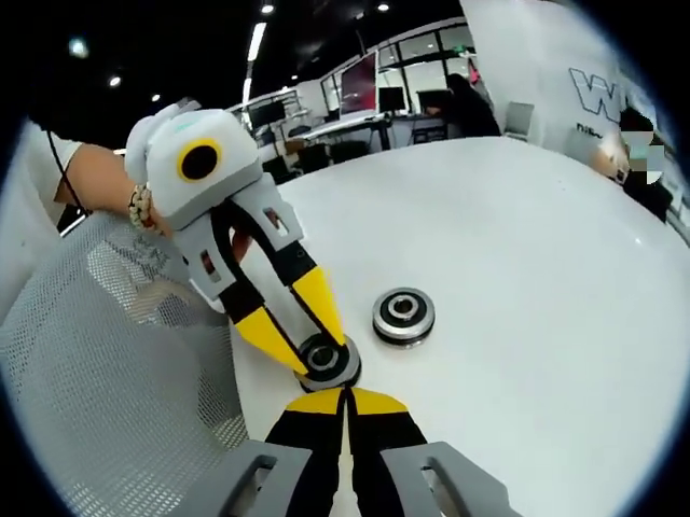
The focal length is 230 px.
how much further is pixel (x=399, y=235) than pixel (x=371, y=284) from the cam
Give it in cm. Roughly 4.7 centimeters
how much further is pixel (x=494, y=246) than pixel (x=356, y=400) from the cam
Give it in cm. Roughly 10.9 centimeters
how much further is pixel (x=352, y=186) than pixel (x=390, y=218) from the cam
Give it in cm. Roughly 12.4 centimeters
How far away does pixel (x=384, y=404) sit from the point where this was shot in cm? Roughly 8.3 centimeters
